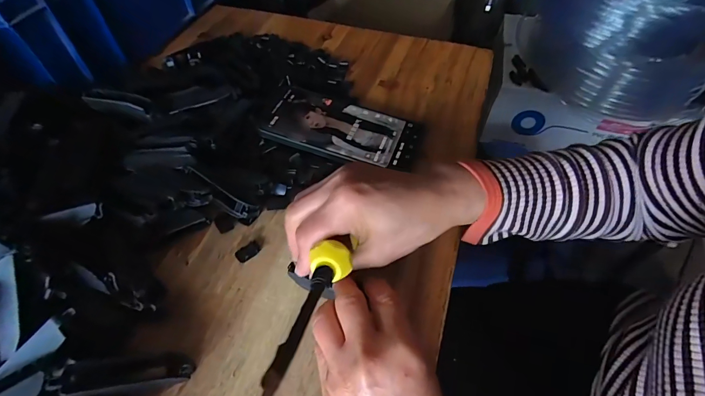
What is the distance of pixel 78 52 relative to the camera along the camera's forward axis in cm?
40.3

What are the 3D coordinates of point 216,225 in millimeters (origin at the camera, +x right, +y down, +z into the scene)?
(-121, 24, 324)

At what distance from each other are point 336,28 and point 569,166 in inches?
15.20

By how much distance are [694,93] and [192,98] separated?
92.8 cm

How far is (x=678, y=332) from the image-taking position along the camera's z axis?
195 millimetres

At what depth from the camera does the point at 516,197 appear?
0.27m

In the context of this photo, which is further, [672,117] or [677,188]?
[672,117]

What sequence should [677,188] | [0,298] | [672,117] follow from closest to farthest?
[0,298], [677,188], [672,117]

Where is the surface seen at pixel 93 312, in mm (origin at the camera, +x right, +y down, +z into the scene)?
(-182, 80, 257)

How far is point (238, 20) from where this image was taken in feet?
1.85

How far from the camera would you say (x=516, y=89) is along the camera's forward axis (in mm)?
849

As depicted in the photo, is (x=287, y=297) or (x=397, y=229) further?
(x=287, y=297)

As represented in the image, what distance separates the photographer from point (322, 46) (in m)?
0.51

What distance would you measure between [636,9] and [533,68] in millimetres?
199

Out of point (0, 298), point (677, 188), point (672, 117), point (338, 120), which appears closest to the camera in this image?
point (0, 298)

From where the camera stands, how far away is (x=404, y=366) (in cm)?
19.0

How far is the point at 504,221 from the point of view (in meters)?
0.27

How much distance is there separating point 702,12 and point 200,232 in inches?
36.38

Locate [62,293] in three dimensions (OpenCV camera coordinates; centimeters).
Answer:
(-19.3, 6.4, 24.3)

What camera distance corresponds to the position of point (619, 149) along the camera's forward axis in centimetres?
29.4

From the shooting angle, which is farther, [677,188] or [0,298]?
[677,188]

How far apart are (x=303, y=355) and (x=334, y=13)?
3.296 feet

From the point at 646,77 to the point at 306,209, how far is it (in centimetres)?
79.7
